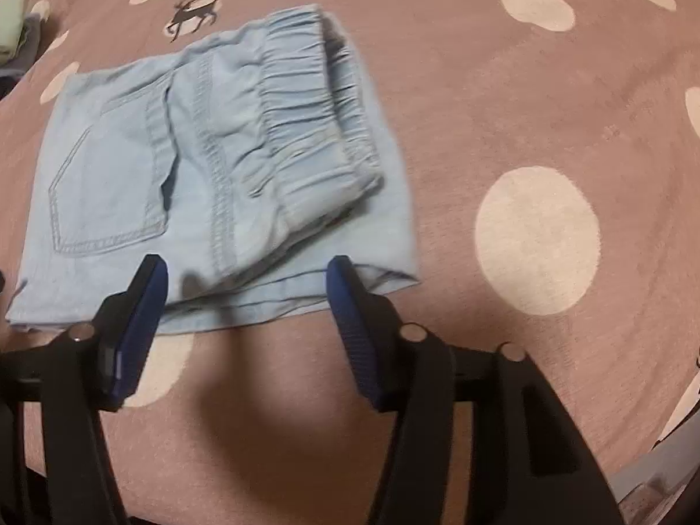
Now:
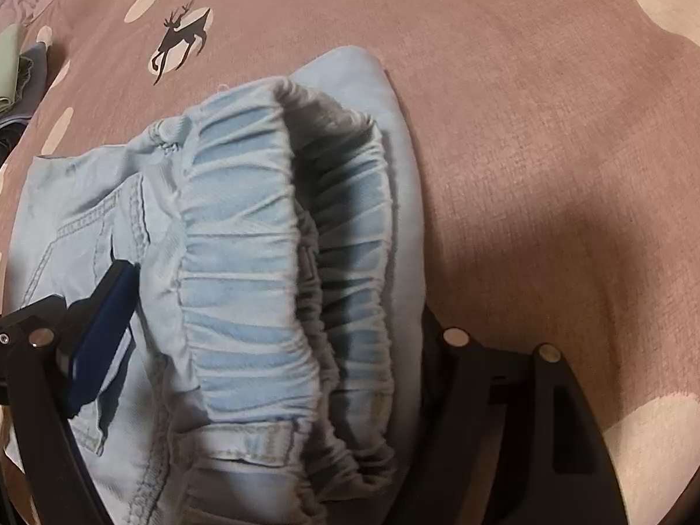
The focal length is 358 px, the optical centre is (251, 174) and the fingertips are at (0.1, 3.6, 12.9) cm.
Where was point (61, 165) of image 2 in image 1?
[103, 74]
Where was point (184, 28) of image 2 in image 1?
[195, 9]
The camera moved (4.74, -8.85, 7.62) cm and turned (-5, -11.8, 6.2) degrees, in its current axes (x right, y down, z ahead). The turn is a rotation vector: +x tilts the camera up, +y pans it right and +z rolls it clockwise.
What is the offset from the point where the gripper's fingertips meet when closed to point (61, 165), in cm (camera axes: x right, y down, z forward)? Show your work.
In image 1: (103, 74)
Lens distortion: large, but it has little effect on this depth
With the camera's turn undone = (103, 74) rotated by (5, 11.8, -6.2) degrees = (170, 59)
Disparity in x = 170 - 61 = 109 px
Pixels from centre = 170 - 251 = -81 px
Depth = (focal length × move right - pixels from centre × move ahead) / disparity = (358 × 4.74 - (-81) × 7.62) / 109 = (1696.92 - (-617.22)) / 109 = 2314.14 / 109 = 21.2 cm
Right of the camera ≈ -12.5 cm
Down from the camera ≈ -0.6 cm
Offset = (right, down, depth) - fingertips = (-12.5, -0.6, 21.2) - (0.1, 3.6, 12.9) = (-12.6, -4.2, 8.3) cm
Between the fingers? no
